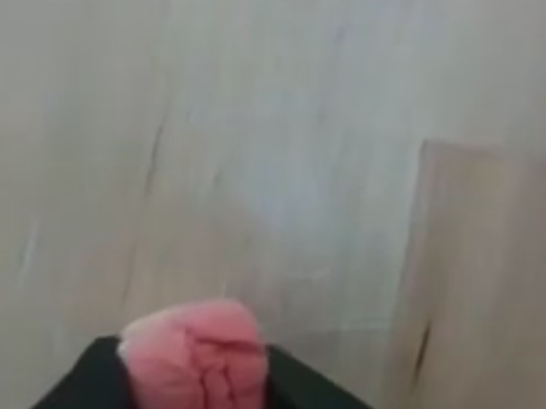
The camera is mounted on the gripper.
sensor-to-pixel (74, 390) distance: 82 millimeters
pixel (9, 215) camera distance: 118 millimeters
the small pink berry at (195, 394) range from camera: 91 millimeters
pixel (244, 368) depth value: 94 millimeters
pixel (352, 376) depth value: 117 millimeters
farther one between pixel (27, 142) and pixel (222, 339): pixel (27, 142)
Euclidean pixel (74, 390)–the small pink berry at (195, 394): 16 millimeters
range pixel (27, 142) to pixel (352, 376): 66 millimeters
